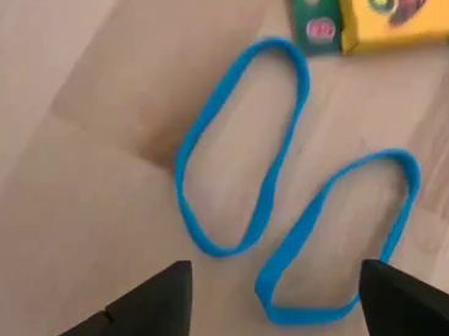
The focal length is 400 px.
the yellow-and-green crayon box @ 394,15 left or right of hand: Right.
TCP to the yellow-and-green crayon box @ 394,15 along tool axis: 53 mm.
